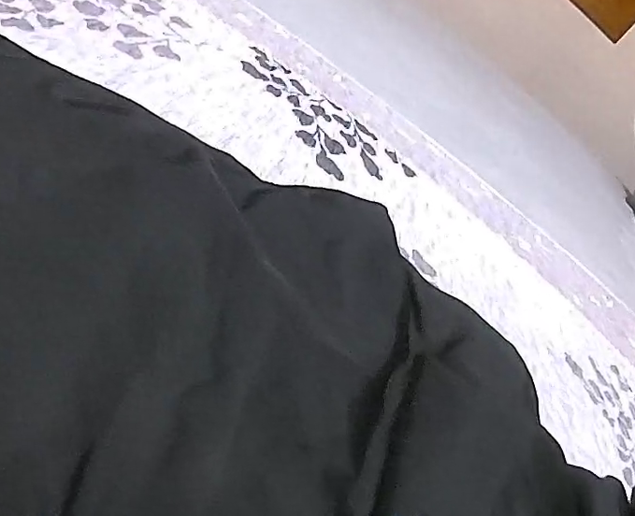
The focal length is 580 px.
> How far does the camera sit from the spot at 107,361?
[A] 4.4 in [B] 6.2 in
B
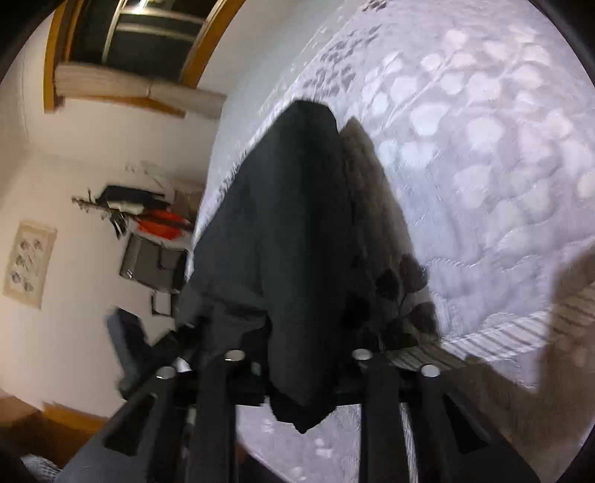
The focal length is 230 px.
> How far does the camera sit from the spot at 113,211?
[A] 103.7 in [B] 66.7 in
B
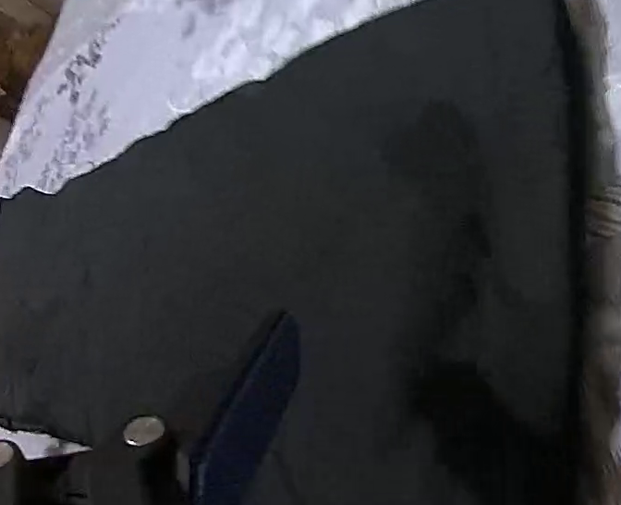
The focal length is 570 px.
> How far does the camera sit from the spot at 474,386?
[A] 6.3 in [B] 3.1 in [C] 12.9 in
A
